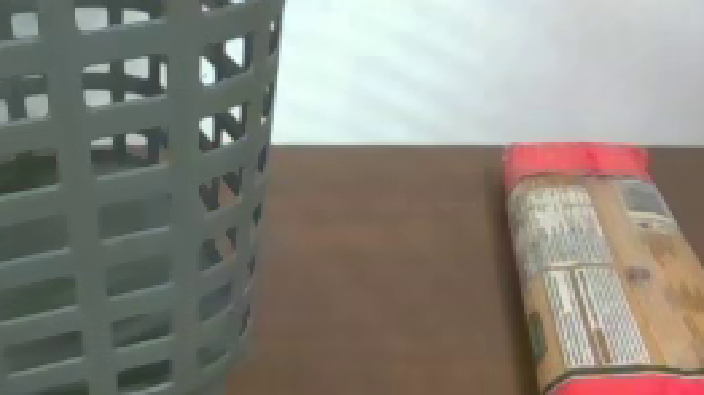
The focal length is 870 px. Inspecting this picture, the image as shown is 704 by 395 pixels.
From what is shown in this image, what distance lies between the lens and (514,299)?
0.457m

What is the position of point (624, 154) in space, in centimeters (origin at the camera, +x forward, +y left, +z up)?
(55.3, -16.0, 2.5)

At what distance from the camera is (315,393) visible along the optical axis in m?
0.382

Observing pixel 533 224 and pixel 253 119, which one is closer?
pixel 253 119

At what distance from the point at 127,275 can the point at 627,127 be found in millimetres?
445

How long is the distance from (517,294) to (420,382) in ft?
0.305

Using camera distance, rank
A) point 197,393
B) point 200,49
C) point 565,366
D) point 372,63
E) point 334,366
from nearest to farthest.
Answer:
point 200,49 → point 197,393 → point 565,366 → point 334,366 → point 372,63

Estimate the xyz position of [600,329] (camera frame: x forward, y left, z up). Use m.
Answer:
(0.388, -0.104, -0.056)

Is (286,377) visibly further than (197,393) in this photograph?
Yes

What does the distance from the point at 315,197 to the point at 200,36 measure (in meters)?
0.317

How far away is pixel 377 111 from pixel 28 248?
386mm

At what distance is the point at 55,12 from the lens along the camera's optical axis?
216 mm

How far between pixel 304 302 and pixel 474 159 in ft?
0.690

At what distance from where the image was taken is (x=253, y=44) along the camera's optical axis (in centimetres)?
26.2

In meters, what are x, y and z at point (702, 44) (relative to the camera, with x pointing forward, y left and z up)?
(0.612, -0.224, 0.099)

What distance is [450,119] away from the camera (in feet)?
2.064

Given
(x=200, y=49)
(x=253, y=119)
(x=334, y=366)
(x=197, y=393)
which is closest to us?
(x=200, y=49)

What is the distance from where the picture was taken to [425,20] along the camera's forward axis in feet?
1.955

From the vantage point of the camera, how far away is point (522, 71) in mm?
615

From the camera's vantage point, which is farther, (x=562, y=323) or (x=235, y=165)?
(x=562, y=323)

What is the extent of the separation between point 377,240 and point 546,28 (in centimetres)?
19.9

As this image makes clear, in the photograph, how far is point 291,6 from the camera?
1.926ft

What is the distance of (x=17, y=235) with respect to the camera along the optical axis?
0.258 m
